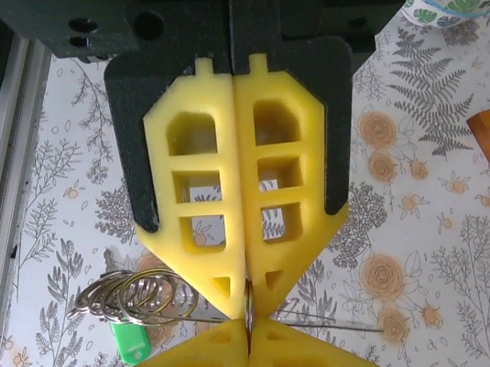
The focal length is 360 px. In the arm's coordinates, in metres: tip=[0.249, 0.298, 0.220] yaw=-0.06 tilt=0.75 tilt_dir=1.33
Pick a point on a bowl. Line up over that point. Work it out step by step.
Bowl: at (435, 7)
Going straight down, the gripper lands at: (203, 318)
Offset right in the image: about 0.220 m
Offset up in the image: about 0.290 m
Image right, in the arm's axes = (cos(yaw), sin(yaw)) = (cos(-0.06), sin(-0.06)) = (0.998, -0.060)
Image up, in the arm's axes = (-sin(yaw), cos(yaw)) = (0.060, 0.998)
Move = offset right * image right + offset up * image up = 0.220 * (0.998, -0.060) + 0.290 * (0.060, 0.998) = (0.237, 0.276) m
Target = tip + move = (0.249, 0.298) + (0.237, 0.276) = (0.486, 0.574) m
Length of the move = sqrt(0.237^2 + 0.276^2) = 0.364 m
Lined up to begin with (within 0.02 m)? 0.364 >= 0.02, so no
